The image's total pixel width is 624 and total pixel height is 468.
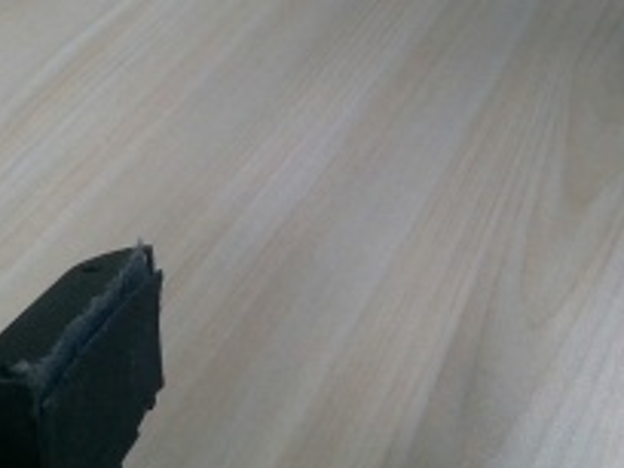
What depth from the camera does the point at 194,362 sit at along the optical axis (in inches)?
6.02

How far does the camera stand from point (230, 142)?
19.2 cm

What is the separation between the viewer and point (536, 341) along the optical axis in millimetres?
158

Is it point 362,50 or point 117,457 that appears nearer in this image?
point 117,457

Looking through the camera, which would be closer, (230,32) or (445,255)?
(445,255)

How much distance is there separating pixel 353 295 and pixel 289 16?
0.108 m

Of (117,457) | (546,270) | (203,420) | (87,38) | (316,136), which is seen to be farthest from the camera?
(87,38)

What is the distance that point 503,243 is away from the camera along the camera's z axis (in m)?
0.174

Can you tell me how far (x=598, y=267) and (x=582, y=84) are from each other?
0.071m

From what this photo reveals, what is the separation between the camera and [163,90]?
202 millimetres

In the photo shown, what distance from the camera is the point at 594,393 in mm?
151

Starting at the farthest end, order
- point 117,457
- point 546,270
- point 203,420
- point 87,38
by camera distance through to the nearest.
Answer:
point 87,38 → point 546,270 → point 203,420 → point 117,457

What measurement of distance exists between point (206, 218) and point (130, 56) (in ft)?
0.224

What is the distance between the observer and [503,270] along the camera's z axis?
0.170 metres

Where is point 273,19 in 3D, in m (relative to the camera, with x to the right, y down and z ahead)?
(-0.013, -0.071, 0.222)

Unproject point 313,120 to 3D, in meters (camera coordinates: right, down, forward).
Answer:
(0.001, -0.033, 0.197)

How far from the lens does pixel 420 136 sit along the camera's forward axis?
19.5 cm

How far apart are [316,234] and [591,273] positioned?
73mm

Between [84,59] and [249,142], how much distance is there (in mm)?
62

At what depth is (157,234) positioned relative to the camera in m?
0.173

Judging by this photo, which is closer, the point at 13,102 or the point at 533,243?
the point at 533,243

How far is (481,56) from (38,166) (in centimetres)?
14.0

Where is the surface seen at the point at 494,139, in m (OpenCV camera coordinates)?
(0.054, -0.028, 0.196)
